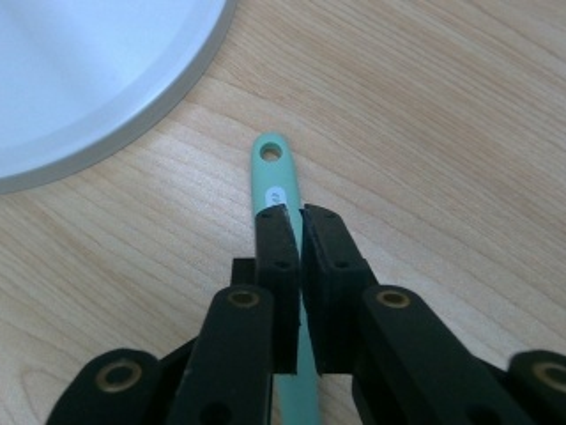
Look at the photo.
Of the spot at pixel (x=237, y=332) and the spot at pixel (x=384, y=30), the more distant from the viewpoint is the spot at pixel (x=384, y=30).
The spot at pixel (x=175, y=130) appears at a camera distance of 5.9 inches.
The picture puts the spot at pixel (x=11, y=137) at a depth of 5.3 inches.
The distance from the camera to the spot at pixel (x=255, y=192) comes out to 5.4 inches.
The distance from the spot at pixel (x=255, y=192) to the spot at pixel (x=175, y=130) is 1.7 inches.
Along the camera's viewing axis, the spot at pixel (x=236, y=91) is 6.0 inches out.
